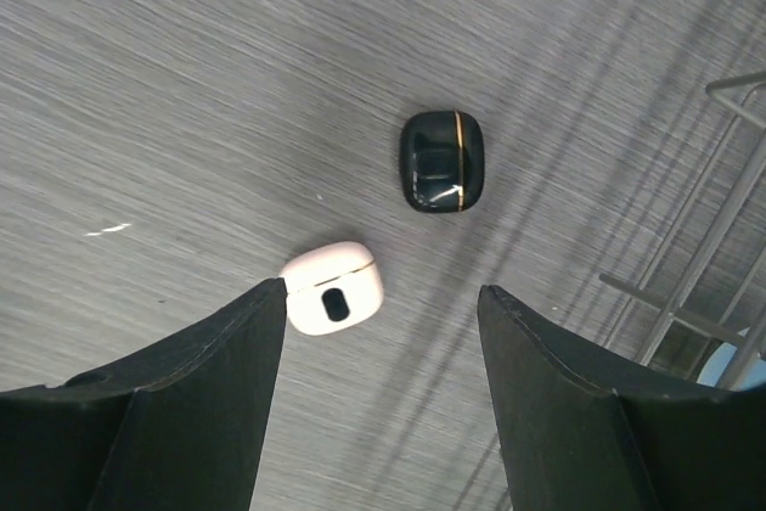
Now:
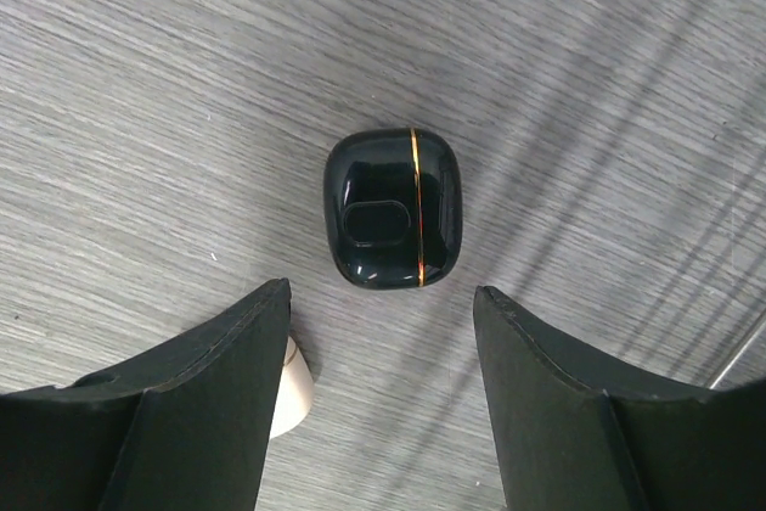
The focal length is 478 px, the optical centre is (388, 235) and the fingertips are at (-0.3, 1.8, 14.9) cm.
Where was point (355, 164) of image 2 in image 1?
[418, 135]
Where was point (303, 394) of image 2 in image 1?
[378, 289]
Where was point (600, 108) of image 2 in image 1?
[564, 106]
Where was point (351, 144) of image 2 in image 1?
[417, 120]
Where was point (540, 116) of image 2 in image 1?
[528, 109]
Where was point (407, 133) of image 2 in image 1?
[452, 113]
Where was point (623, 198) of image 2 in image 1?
[582, 164]
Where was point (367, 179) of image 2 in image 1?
[426, 146]
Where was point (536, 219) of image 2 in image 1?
[528, 176]
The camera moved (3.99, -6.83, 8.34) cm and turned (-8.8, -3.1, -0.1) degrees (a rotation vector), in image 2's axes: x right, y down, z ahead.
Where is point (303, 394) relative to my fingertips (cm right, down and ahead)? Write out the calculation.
In image 1: (378, 289)
Lens distortion: small
Corrected for the turn = (378, 289) rotated by (8.8, 3.1, 0.1) degrees = (404, 215)
Parallax in y = 215 − 394 = -179 px
Pixels from centre = 215 − 235 = -20 px
Depth = (focal length × move down − pixels from centre × move ahead) ÷ parallax = (478 × (-6.83) − (-20) × 8.34) ÷ (-179) = (-3264.74 − (-166.8)) ÷ (-179) = -3097.94 ÷ (-179) = 17.3 cm
Right of the camera = (x − centre x) × depth ÷ focal length = (303 − 388) × 17.3 ÷ 478 = -3.1 cm
Down from the camera = (y − centre y) × depth ÷ focal length = (394 − 235) × 17.3 ÷ 478 = 5.8 cm
From the fingertips = (right, down, depth) − fingertips = (-3.1, 5.8, 17.3) − (-0.3, 1.8, 14.9) = (-2.8, 4.0, 2.4) cm
Between the fingers? no
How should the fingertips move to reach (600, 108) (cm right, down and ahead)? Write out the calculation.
In image 1: (564, 106)
Lens distortion: small
Corrected for the turn = (564, 106) rotated by (8.8, 3.1, 0.1) degrees = (605, 19)
Parallax in y = 19 − 108 = -89 px
Pixels from centre = 19 − 235 = -216 px
Depth = (focal length × move down − pixels from centre × move ahead) ÷ parallax = (478 × (-6.83) − (-216) × 8.34) ÷ (-89) = (-3264.74 − (-1801.44)) ÷ (-89) = -1463.3 ÷ (-89) = 16.4 cm
Right of the camera = (x − centre x) × depth ÷ focal length = (600 − 388) × 16.4 ÷ 478 = 7.3 cm
Down from the camera = (y − centre y) × depth ÷ focal length = (108 − 235) × 16.4 ÷ 478 = -4.4 cm
From the fingertips = (right, down, depth) − fingertips = (7.3, -4.4, 16.4) − (-0.3, 1.8, 14.9) = (7.6, -6.2, 1.5) cm
Between the fingers? no
